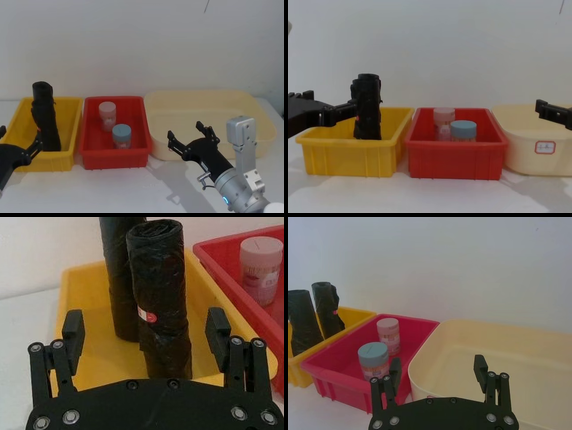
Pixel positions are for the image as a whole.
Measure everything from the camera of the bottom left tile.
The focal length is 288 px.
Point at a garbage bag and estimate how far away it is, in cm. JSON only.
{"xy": [159, 301], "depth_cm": 24.4}
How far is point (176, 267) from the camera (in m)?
0.234
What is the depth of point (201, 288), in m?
0.365
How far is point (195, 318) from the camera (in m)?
0.398
